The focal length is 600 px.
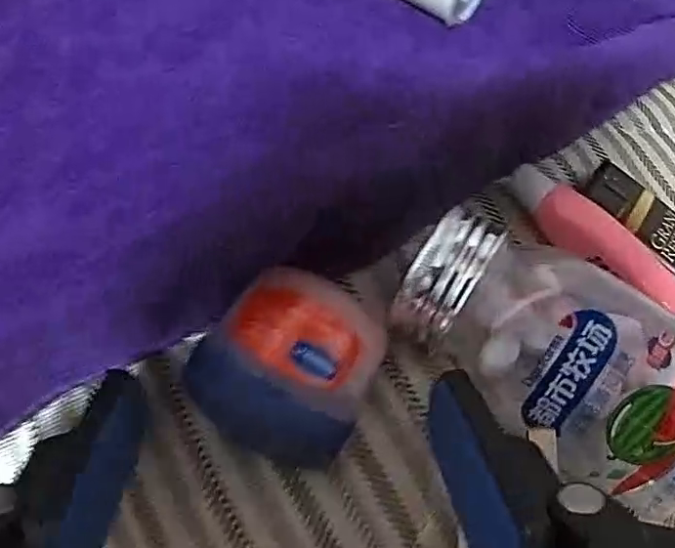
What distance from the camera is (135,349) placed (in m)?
0.119

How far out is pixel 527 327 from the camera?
0.113 m

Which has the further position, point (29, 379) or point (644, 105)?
point (644, 105)

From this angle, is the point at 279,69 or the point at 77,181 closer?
the point at 77,181

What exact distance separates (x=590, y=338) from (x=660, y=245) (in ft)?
0.199

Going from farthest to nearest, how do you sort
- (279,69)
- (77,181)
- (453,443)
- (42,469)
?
(279,69) > (77,181) > (453,443) > (42,469)

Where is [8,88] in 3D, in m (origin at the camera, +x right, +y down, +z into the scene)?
(-0.101, -0.056, 0.158)

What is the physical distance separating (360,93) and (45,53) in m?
0.102

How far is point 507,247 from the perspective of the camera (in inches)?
4.86

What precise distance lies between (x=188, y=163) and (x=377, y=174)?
5.9 centimetres

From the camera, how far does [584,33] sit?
0.181 meters

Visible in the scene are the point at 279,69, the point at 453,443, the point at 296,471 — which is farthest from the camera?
the point at 279,69

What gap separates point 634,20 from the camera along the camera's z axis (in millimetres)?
162

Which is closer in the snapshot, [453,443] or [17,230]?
[453,443]

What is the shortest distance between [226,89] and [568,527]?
14.3cm

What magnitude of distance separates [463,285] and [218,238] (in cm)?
4.9

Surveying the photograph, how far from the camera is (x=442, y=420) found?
110 mm

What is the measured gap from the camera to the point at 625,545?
0.067 m

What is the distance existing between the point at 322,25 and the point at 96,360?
0.418 ft

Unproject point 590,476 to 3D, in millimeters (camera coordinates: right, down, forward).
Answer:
(54, 44, 115)

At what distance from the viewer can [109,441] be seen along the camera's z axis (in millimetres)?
96

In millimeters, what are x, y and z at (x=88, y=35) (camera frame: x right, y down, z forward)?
(-80, -77, 171)

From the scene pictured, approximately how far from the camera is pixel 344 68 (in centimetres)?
17.3
